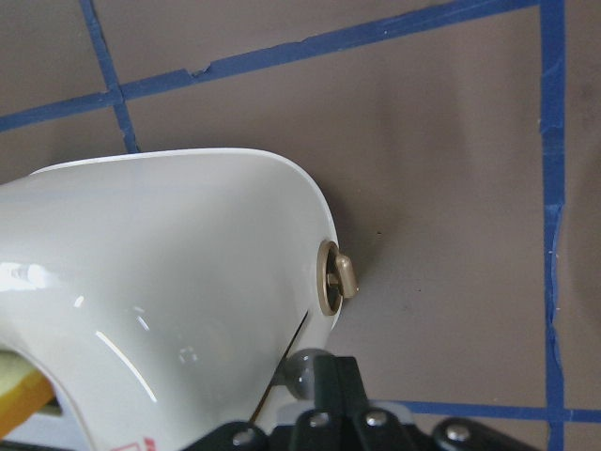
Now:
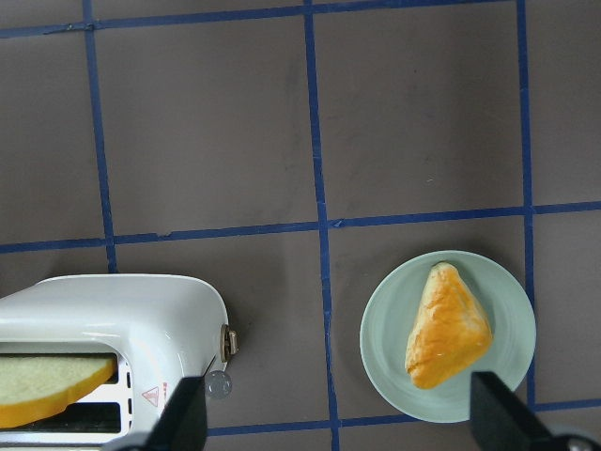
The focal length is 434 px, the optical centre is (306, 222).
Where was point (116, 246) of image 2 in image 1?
[128, 104]
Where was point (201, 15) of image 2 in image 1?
out of view
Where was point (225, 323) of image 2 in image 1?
[329, 239]
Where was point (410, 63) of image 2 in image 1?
out of view
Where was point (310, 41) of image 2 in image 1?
out of view
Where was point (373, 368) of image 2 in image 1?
out of view
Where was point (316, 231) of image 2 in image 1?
[534, 10]
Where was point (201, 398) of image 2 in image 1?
on the gripper
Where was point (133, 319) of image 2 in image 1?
[45, 269]
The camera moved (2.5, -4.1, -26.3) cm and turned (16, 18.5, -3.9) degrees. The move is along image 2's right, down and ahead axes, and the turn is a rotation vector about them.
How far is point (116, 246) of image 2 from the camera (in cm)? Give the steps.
Match in image 1: (128, 104)
Lens distortion: small
Corrected for the turn = (128, 104) rotated by (-16, -18.5, 3.9) degrees = (-49, 199)
Parallax in x = -49 − 116 = -165 px
Pixels from centre = -49 − 306 = -355 px
Depth = (focal length × move right − pixels from centre × move ahead) / parallax = (434 × 2.5 − (-355) × (-26.3)) / (-165) = (1085 − 9336.5) / (-165) = -8251.5 / (-165) = 50.0 cm
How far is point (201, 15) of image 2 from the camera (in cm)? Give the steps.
Match in image 1: out of view, so can't triangulate
Estimated depth ≈ 47.9 cm
